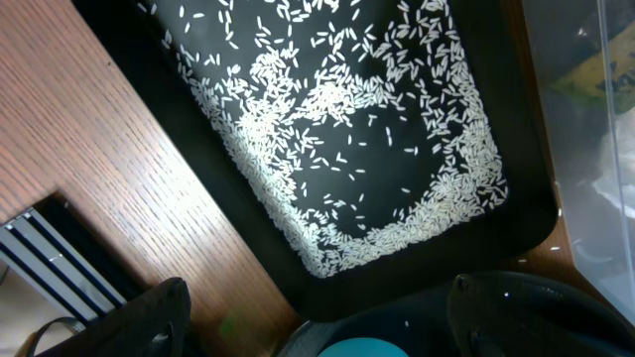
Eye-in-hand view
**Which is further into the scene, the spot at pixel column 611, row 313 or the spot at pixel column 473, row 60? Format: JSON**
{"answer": "spot at pixel column 611, row 313"}

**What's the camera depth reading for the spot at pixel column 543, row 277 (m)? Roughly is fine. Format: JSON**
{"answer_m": 0.25}

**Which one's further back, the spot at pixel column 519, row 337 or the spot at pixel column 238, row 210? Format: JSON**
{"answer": "spot at pixel column 238, row 210"}

